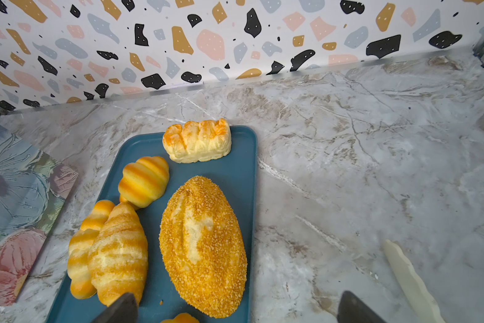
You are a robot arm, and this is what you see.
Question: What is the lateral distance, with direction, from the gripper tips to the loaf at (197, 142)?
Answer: left 6.5 cm

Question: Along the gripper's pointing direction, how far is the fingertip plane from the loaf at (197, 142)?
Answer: 25.5 cm

